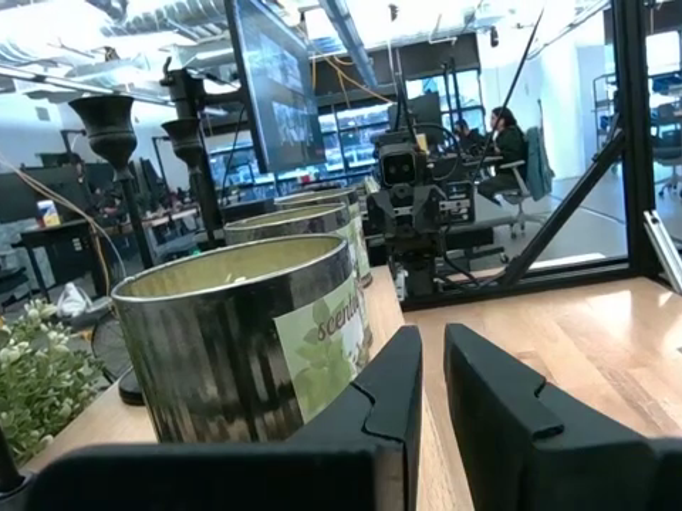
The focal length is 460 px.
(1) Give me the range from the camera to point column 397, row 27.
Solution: 14.3 ft
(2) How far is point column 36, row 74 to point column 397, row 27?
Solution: 10.5 ft
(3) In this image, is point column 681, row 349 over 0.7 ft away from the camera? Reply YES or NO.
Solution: YES
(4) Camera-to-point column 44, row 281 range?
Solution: 11.7 ft
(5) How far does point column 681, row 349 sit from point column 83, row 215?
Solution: 12.1 ft
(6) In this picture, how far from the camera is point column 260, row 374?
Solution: 0.4 ft
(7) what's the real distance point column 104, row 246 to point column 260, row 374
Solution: 12.7 ft
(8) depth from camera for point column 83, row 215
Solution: 11.2 ft
